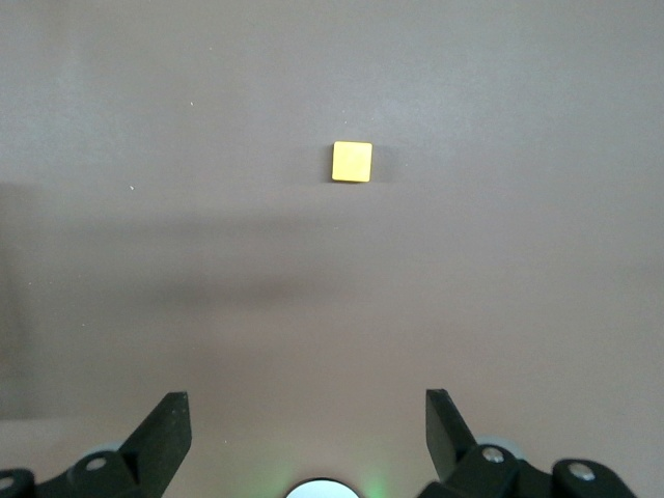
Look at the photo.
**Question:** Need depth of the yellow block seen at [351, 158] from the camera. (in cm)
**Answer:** 52.3

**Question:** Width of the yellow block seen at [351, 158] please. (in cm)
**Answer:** 4.9

